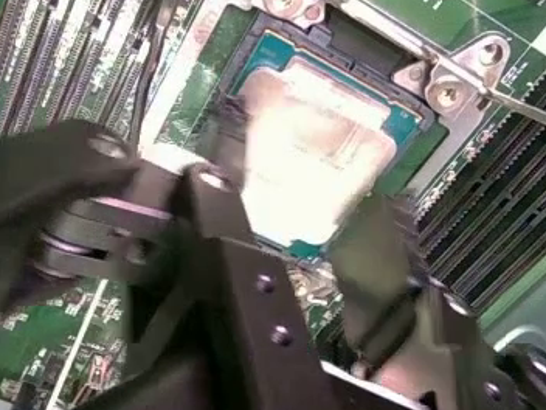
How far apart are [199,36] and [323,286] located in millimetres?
83

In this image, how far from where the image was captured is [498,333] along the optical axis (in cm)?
19.9

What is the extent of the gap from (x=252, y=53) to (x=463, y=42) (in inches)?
2.00

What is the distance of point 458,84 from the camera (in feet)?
0.492

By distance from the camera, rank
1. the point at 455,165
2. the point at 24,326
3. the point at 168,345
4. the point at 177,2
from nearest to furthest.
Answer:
the point at 168,345, the point at 177,2, the point at 455,165, the point at 24,326

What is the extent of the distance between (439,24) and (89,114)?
89 mm

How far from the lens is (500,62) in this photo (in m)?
0.152

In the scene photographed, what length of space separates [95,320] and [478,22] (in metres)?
0.144

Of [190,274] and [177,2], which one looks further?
[177,2]

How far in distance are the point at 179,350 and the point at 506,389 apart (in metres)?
0.053

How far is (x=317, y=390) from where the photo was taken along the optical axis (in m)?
0.073

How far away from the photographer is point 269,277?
3.46 inches

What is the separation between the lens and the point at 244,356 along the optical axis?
0.072m

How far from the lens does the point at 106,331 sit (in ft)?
0.667

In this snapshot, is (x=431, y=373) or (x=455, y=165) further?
(x=455, y=165)

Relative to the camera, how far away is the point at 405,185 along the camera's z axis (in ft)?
0.558

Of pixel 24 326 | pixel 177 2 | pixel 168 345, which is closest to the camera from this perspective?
pixel 168 345

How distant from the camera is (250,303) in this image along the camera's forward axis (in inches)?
3.17

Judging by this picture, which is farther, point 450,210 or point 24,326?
point 24,326

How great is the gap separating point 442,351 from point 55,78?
0.110 metres

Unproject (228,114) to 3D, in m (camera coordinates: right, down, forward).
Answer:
(-0.010, -0.020, 0.141)

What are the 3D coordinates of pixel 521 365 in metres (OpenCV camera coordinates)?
(0.045, 0.029, 0.112)

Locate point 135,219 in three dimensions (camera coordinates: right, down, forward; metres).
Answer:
(-0.023, 0.002, 0.102)
